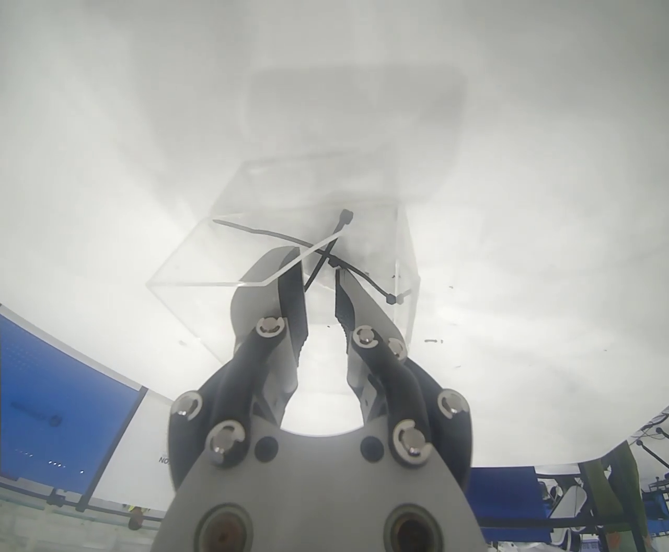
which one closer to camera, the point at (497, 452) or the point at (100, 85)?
the point at (100, 85)

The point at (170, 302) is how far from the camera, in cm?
17 centimeters

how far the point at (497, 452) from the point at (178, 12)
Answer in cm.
55 centimeters

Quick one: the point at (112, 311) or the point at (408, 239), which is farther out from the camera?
the point at (112, 311)

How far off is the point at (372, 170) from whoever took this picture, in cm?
9 centimeters

